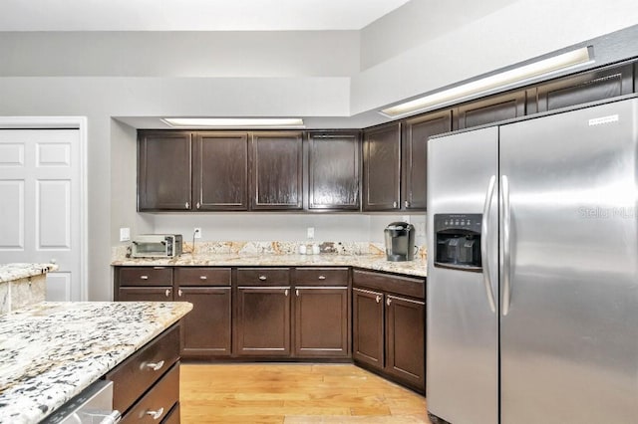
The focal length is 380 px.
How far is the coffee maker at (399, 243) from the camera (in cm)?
331.8
